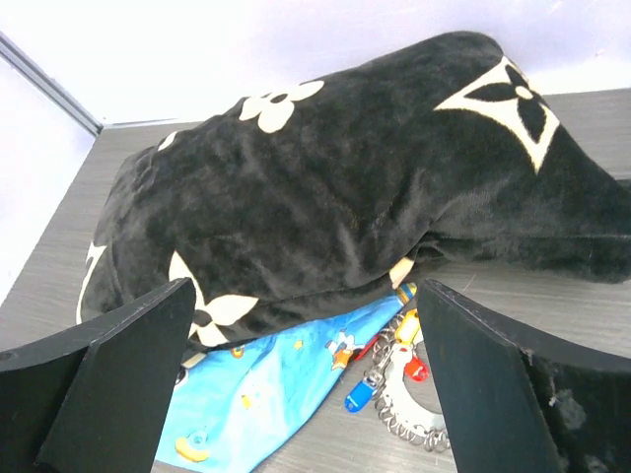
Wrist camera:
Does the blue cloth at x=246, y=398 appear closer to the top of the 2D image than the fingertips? No.
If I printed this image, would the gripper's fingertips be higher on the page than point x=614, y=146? No.
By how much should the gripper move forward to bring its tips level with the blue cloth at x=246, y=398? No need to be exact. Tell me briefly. 8 cm in the pointing direction.
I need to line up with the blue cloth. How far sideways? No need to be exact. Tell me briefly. Just about 8 cm left.
